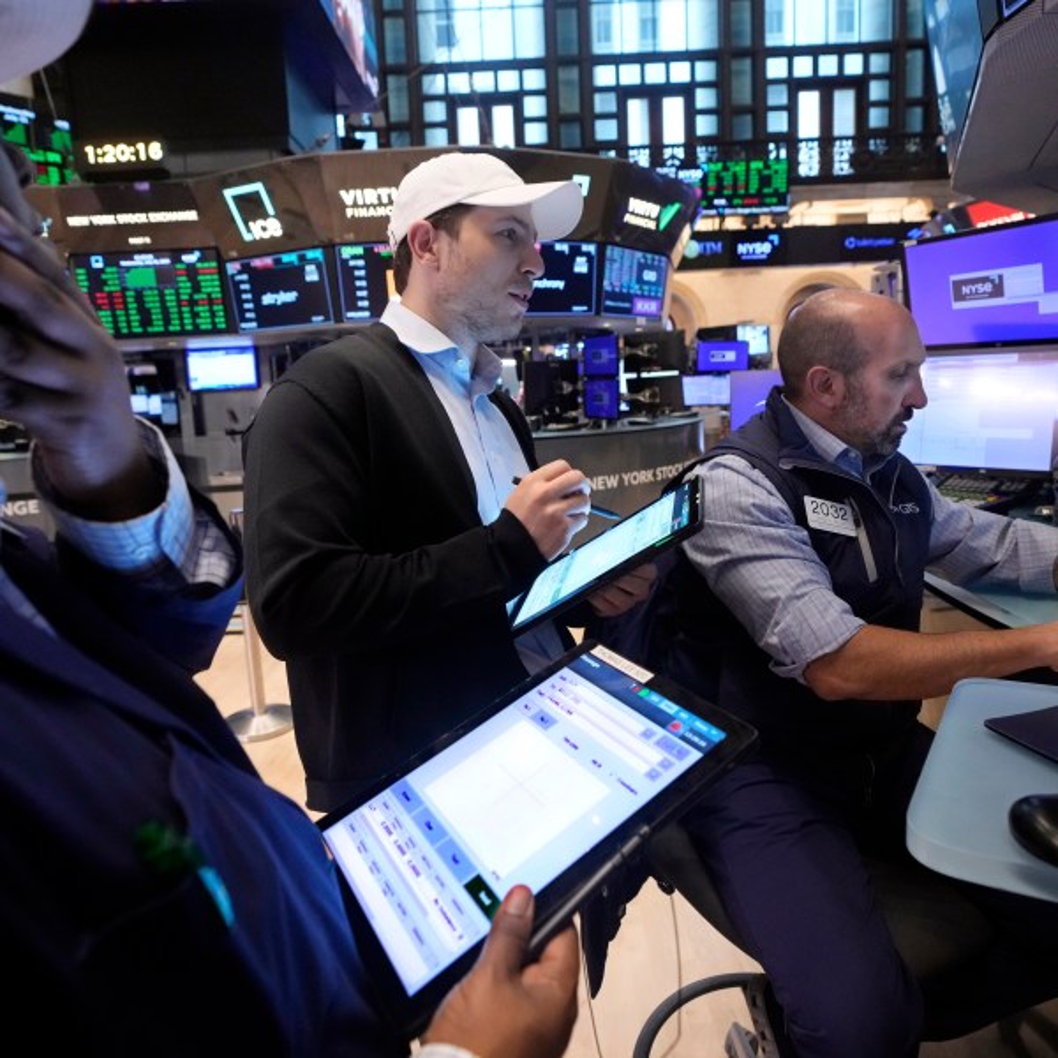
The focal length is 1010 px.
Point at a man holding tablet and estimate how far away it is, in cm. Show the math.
Position in the image: (415, 491)
Opposite edges: (341, 803), (478, 157)
Span in the image = sqrt((478 - 341)^2 + (803 - 157)^2) = 660 px
Actual span ≈ 78.8 cm
Distance = focal length * actual span / span in the image = 1010 * 78.8 / 660 = 120.6 cm
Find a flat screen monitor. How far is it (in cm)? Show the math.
Position in the image: (154, 291)
Opposite edges: (74, 281), (226, 302)
Span in the image = sqrt((226 - 74)^2 + (302 - 281)^2) = 153 px
Actual span ≈ 62.3 cm
Distance = focal length * actual span / span in the image = 1010 * 62.3 / 153 = 411.3 cm
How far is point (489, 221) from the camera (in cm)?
130.8
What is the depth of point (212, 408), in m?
4.337
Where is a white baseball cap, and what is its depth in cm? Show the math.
Position in the image: (482, 193)
Opposite edges: (397, 187), (582, 200)
Span in the image = sqrt((582 - 397)^2 + (200 - 187)^2) = 185 px
Actual span ≈ 24.3 cm
Distance = focal length * actual span / span in the image = 1010 * 24.3 / 185 = 132.7 cm
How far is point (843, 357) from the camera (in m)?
1.426
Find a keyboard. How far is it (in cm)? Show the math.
Position in the image: (988, 491)
Opposite edges: (933, 482), (1035, 494)
Span in the image = sqrt((1035 - 933)^2 + (494 - 482)^2) = 103 px
Actual span ≈ 19.5 cm
Distance = focal length * actual span / span in the image = 1010 * 19.5 / 103 = 191.2 cm
